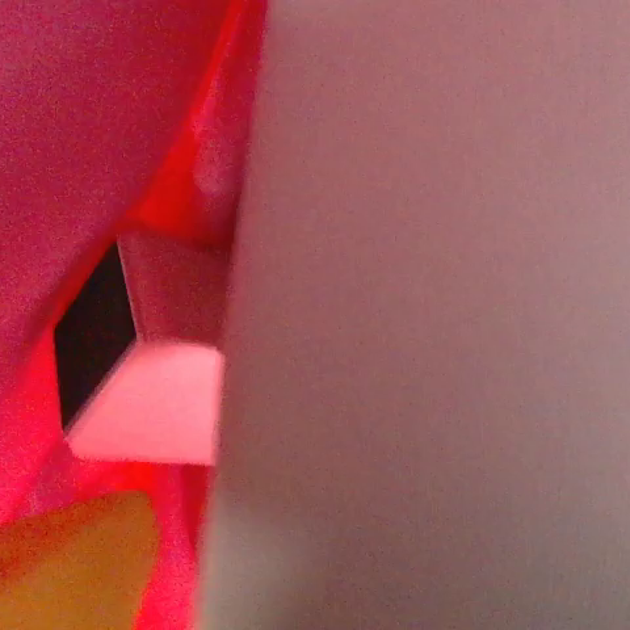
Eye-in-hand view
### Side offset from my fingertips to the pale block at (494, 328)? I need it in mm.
Right by 13 mm.

